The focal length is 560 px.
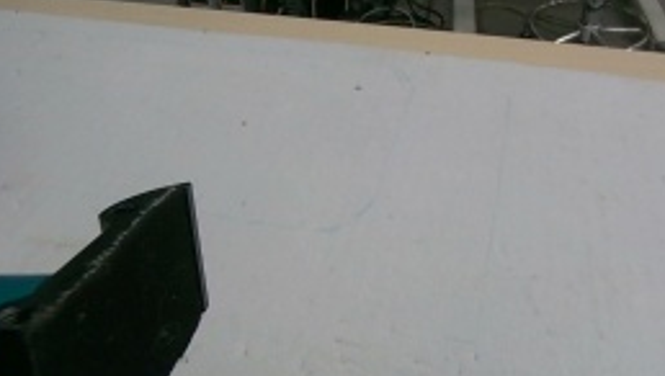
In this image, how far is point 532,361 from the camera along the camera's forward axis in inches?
9.67

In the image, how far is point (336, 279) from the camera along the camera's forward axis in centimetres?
29.3

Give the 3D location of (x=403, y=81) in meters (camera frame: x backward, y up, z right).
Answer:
(-0.419, 0.081, 0.054)

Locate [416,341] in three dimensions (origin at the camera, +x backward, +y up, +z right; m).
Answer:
(-0.261, -0.072, 0.040)

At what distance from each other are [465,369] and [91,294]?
21.0 cm

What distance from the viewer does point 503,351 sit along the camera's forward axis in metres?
0.252

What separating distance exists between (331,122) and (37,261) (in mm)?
191

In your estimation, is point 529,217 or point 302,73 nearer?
point 529,217

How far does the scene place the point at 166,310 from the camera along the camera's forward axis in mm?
87

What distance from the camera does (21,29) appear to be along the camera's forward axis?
0.538 m

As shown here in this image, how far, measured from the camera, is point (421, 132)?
1.219 ft

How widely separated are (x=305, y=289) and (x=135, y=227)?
0.706ft

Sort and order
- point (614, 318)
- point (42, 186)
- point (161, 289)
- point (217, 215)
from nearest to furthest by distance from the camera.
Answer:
1. point (161, 289)
2. point (614, 318)
3. point (217, 215)
4. point (42, 186)

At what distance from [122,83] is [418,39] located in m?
0.247

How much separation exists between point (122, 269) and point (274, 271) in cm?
22.8

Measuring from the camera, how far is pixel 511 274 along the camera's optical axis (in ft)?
0.921

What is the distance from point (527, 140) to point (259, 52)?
0.233m

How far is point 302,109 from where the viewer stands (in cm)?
40.4

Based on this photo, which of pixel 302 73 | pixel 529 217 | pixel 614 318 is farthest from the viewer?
pixel 302 73

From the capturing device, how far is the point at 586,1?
1.397 metres

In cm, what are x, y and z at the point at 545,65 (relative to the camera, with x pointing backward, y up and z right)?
(-44.5, 10.2, 17.7)

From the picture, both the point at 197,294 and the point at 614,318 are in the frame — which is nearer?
the point at 197,294

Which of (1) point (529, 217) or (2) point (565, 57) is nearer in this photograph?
(1) point (529, 217)
